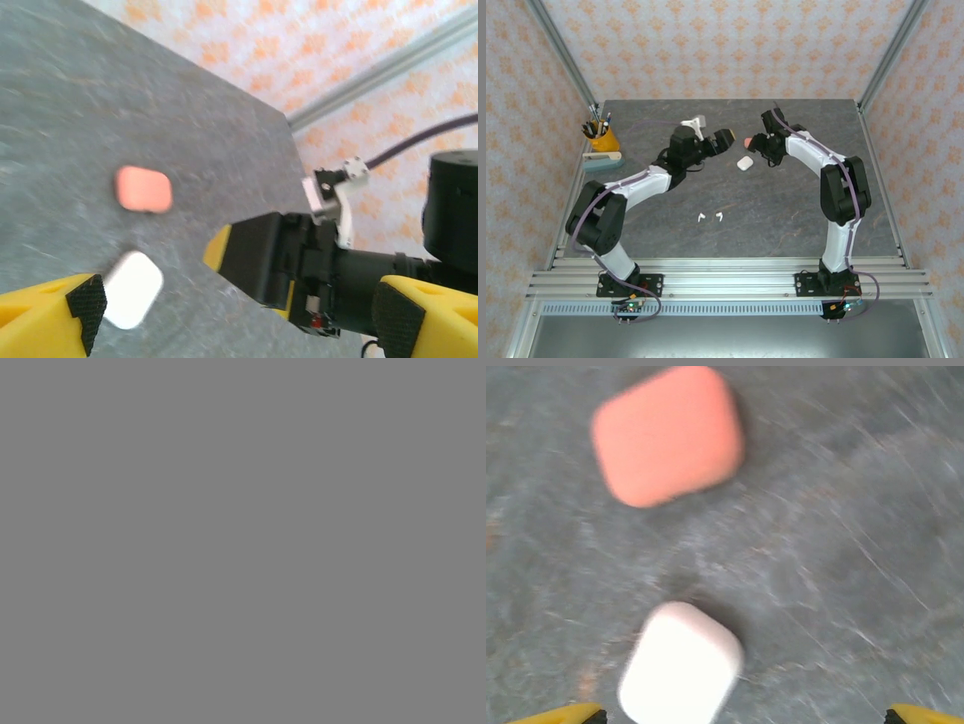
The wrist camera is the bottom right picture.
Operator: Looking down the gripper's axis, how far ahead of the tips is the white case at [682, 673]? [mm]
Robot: ~58 mm
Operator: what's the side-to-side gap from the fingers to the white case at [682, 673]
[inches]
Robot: 1.0 in to the left
